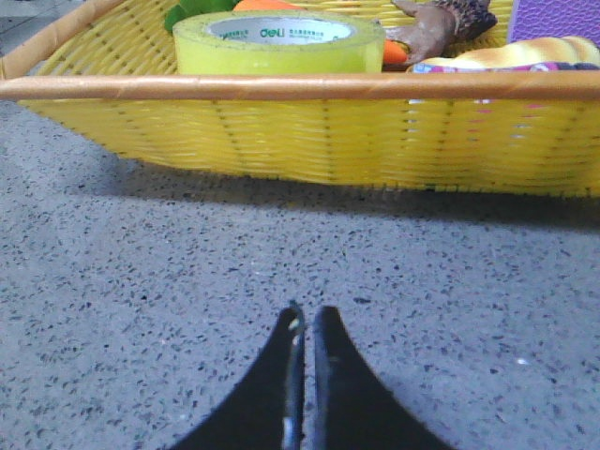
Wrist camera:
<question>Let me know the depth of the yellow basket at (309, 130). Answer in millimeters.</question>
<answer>187 millimeters.</answer>
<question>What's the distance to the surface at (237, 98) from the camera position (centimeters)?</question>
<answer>17.2 centimeters.</answer>
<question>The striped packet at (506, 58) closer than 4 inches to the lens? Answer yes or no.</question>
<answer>No.</answer>
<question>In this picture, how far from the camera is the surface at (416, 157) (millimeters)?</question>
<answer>193 millimeters.</answer>
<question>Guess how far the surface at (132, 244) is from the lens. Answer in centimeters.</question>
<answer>20.8 centimeters.</answer>
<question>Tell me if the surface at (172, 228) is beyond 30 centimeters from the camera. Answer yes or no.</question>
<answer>No.</answer>
